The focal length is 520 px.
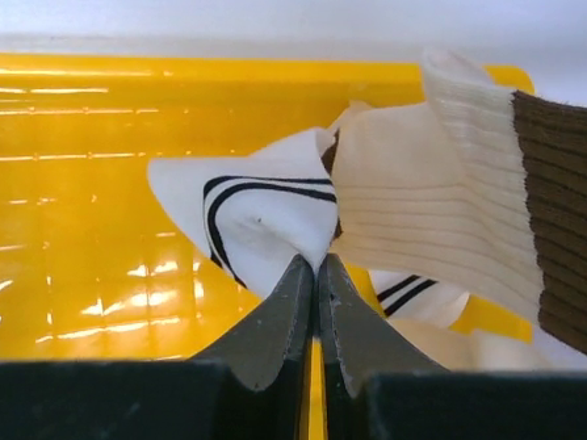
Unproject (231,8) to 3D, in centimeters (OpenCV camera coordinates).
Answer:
(-3.8, -13.2, 31.8)

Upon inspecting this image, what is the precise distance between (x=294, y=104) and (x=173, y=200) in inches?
6.47

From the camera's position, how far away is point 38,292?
1.000 feet

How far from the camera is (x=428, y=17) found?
355 millimetres

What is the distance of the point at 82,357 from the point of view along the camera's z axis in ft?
1.037

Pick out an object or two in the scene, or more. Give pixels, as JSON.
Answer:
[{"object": "sock", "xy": [435, 195]}]

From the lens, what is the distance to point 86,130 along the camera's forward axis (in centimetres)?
30.0

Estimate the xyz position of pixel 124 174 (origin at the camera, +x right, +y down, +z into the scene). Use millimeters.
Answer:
(-99, -27, 309)

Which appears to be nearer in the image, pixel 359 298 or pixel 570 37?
pixel 359 298

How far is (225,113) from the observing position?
1.047ft

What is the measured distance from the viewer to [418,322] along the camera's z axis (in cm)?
36.0

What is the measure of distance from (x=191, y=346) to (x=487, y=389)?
0.318 metres

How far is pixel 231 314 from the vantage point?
0.339m

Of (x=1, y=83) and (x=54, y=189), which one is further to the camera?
(x=54, y=189)

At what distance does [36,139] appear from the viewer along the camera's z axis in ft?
0.964

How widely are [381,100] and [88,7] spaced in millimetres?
183

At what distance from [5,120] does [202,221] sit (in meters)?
0.181

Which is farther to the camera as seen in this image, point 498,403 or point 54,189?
point 54,189
